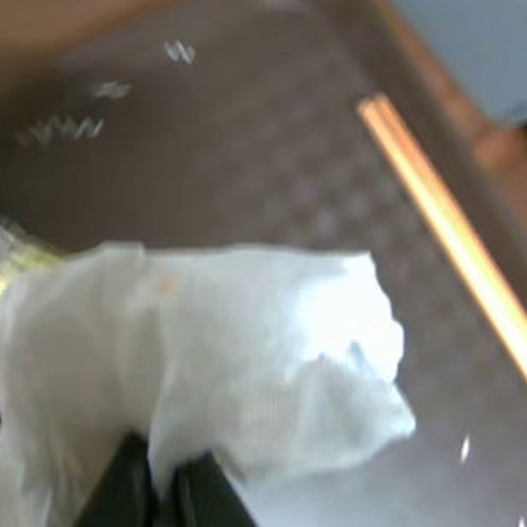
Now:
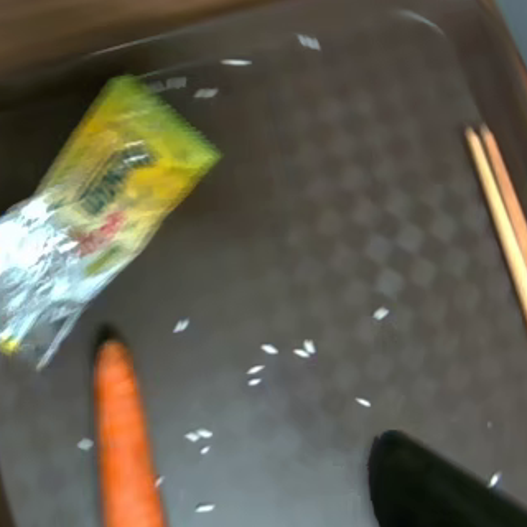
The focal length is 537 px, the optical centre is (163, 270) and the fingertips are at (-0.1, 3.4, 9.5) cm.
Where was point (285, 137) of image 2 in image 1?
[187, 147]
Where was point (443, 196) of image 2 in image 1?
[351, 170]
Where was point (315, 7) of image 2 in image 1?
[179, 13]
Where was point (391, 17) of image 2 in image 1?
[257, 8]
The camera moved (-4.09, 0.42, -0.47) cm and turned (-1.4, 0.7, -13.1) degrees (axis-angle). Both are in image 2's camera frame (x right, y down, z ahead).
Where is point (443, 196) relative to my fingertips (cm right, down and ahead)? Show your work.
Same point in image 1: (351, 170)
Lens distortion: small
Corrected for the turn = (351, 170) rotated by (1.4, -0.7, 13.1) degrees = (364, 201)
Disparity in x = 364 - 443 = -79 px
Pixels from centre = 364 - 163 = 201 px
Depth = (focal length * move right - pixels from centre * move ahead) / disparity = (537 * (-4.09) - 201 * (-0.47)) / (-79) = (-2196.33 - (-94.47)) / (-79) = -2101.86 / (-79) = 26.6 cm
Right of the camera ≈ 14.0 cm
Down from the camera ≈ -3.7 cm
Offset = (right, down, depth) - fingertips = (14.0, -3.7, 26.6) - (-0.1, 3.4, 9.5) = (14.1, -7.1, 17.1) cm
Between the fingers? no
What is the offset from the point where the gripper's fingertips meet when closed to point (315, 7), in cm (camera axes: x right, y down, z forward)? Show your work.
Same point in image 1: (179, 13)
Lens distortion: small
Corrected for the turn = (179, 13) rotated by (1.4, -0.7, 13.1) degrees = (233, 7)
Disparity in x = 233 - 315 = -82 px
Pixels from centre = 233 - 163 = 70 px
Depth = (focal length * move right - pixels from centre * move ahead) / disparity = (537 * (-4.09) - 70 * (-0.47)) / (-82) = (-2196.33 - (-32.9)) / (-82) = -2163.43 / (-82) = 26.4 cm
Right of the camera ≈ 7.6 cm
Down from the camera ≈ -13.1 cm
Offset = (right, down, depth) - fingertips = (7.6, -13.1, 26.4) - (-0.1, 3.4, 9.5) = (7.7, -16.5, 16.9) cm
Between the fingers? no
